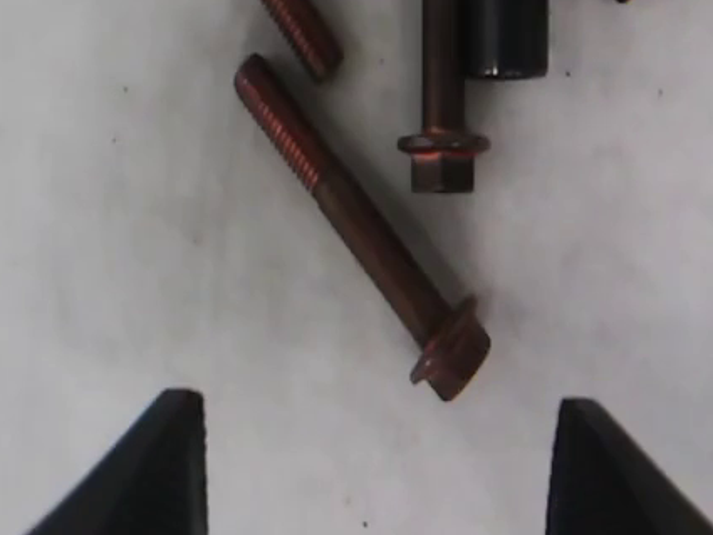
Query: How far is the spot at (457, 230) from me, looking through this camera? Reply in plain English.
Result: 7.0 inches.
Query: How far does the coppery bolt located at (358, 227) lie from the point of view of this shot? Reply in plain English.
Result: 6.6 inches or so.
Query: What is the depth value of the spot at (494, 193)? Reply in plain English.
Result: The spot at (494, 193) sits about 7.0 inches away.
